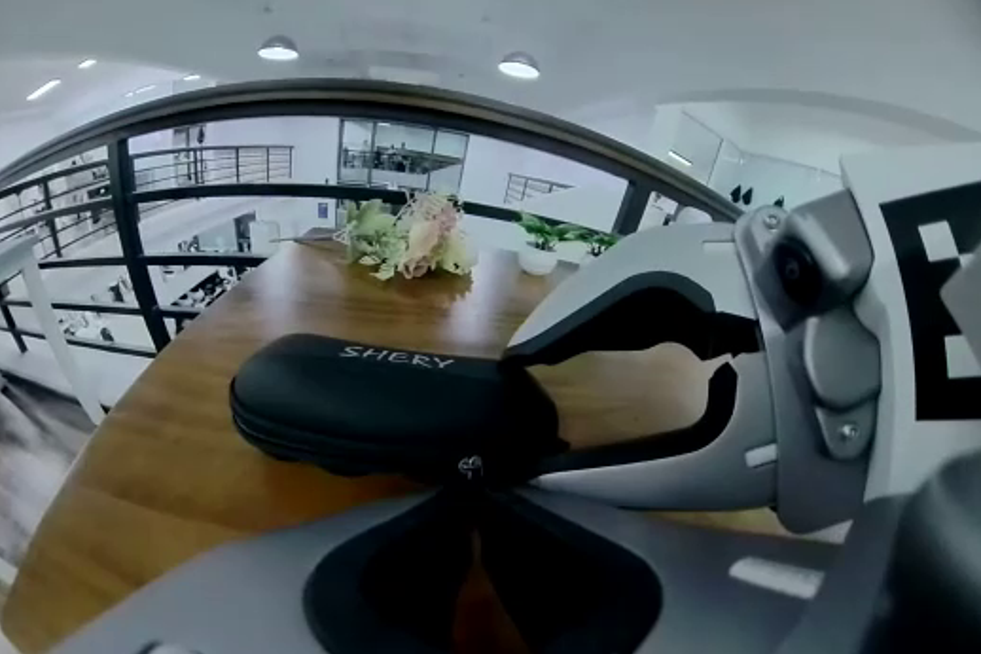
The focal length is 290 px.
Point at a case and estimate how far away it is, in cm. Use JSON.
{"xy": [341, 406], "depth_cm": 10.6}
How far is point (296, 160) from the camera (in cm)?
406.6
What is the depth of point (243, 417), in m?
0.108
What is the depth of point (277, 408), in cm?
10.8
